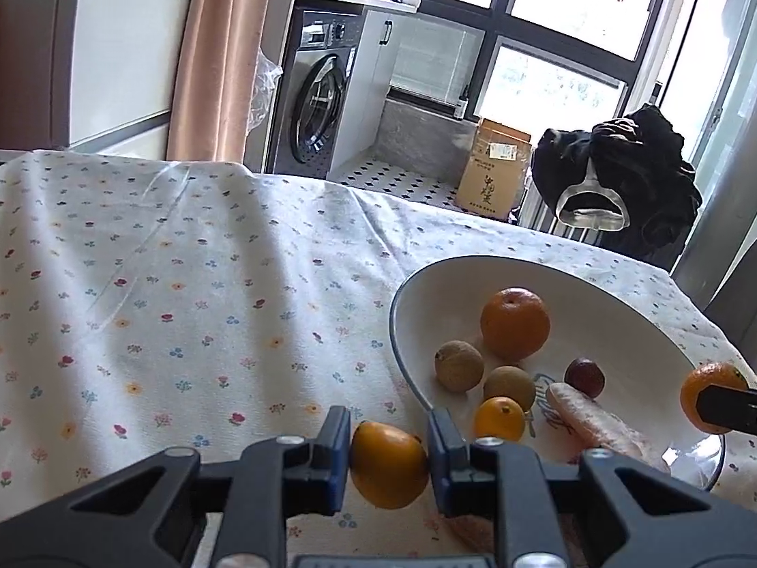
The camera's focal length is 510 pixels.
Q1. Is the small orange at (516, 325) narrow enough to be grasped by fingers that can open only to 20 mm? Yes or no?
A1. no

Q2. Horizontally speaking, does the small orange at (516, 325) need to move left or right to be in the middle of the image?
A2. left

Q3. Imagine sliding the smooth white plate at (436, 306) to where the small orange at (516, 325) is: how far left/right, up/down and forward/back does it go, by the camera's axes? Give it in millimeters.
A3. 46 right, then 11 down, then 5 back

